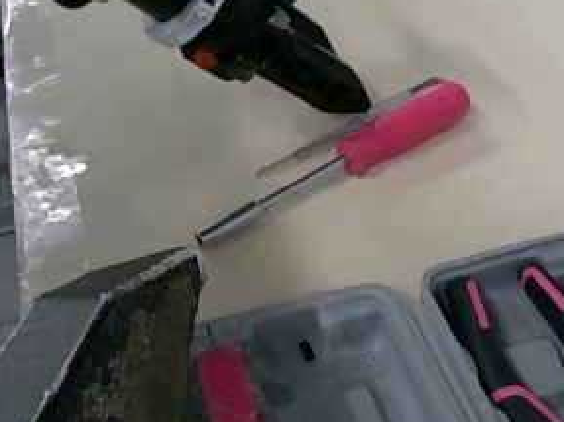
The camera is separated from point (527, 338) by 29 centimeters.
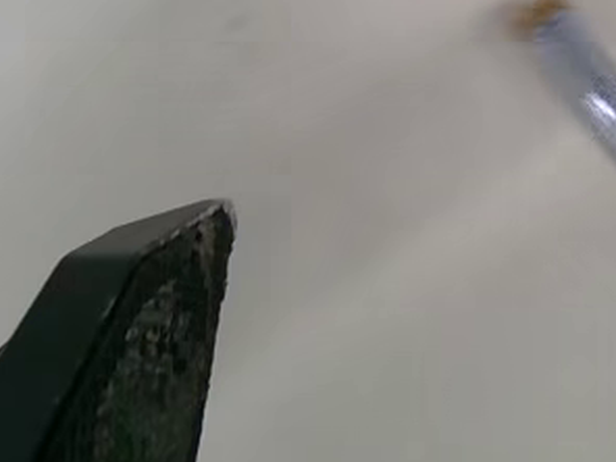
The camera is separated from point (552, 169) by 17 centimeters.
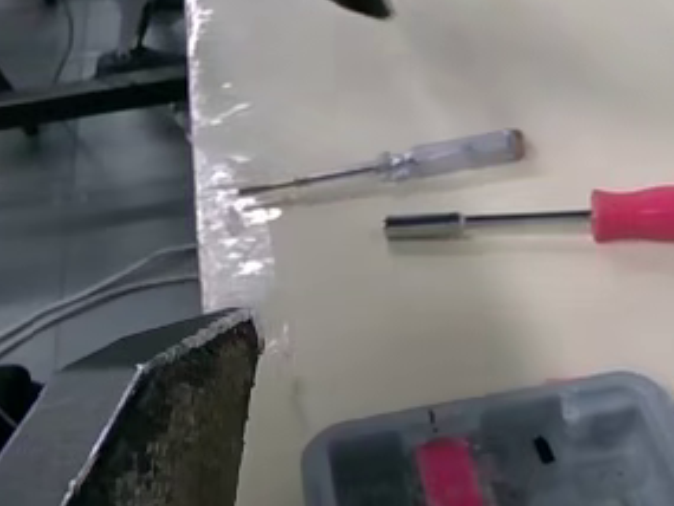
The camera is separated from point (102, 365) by 8 centimeters.
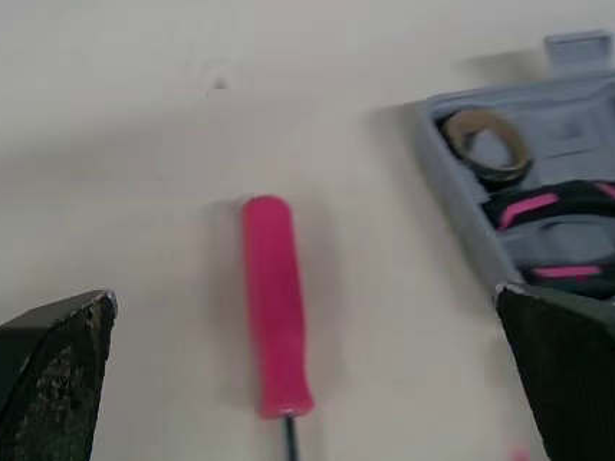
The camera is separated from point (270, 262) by 21 centimeters.
